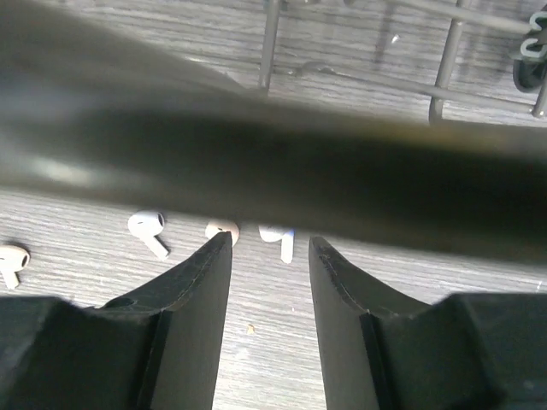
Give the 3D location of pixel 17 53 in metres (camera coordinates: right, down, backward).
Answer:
(-0.130, -0.076, -0.167)

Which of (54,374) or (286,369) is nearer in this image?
(54,374)

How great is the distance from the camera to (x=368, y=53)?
0.157 meters

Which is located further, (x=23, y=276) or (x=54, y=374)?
(x=23, y=276)

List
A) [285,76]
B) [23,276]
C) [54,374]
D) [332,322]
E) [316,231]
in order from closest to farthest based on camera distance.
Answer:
[54,374], [332,322], [285,76], [316,231], [23,276]

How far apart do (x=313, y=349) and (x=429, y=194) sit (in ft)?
0.390

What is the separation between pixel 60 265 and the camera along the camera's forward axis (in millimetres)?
204

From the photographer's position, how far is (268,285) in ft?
0.651

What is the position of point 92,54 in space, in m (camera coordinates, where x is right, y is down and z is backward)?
(-0.091, -0.075, -0.166)

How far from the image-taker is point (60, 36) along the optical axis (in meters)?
0.164

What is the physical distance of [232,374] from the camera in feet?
0.726

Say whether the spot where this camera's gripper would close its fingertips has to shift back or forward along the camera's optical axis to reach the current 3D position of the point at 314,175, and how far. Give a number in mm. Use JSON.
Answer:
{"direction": "forward", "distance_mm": 23}

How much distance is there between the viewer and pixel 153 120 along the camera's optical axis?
170 millimetres

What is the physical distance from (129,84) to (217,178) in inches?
2.55

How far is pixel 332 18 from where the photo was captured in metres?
0.154

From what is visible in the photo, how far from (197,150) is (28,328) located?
147mm

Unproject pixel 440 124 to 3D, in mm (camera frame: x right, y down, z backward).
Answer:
(82, -40, -165)

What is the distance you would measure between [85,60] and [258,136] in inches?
3.74

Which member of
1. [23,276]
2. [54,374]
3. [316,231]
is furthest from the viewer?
[23,276]

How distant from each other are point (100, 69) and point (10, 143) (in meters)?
0.066

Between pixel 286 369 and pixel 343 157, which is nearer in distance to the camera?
pixel 343 157

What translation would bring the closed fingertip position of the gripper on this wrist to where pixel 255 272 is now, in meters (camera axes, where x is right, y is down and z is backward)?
(-0.008, 0.022, -0.047)

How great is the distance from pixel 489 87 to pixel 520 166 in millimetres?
44

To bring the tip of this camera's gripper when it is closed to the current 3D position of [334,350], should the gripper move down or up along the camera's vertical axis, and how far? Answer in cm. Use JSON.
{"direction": "down", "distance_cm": 2.0}

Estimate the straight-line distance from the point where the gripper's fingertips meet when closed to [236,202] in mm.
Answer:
42

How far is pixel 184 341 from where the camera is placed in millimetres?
73

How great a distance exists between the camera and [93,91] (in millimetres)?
170
